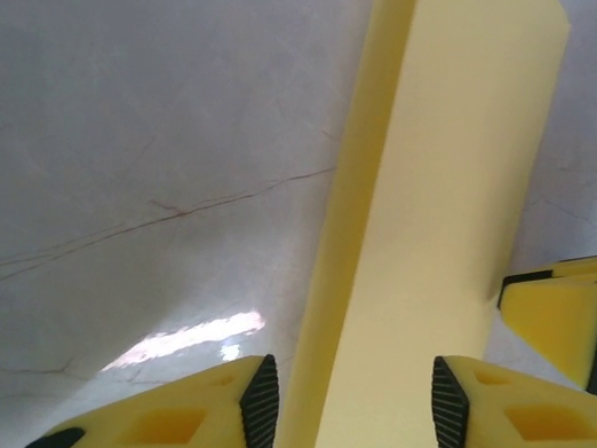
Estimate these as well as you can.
(1) How far is the yellow sheet seen at (416, 258) beyond where the jaws currently end, along the gripper axis?
a) 1.8 cm
b) 6.2 cm
c) 3.3 cm
d) 1.0 cm
Solution: b
(2) Is the yellow sheet seen at (416, 258) on the gripper's line, within 1 cm?
a) No
b) Yes
Solution: a
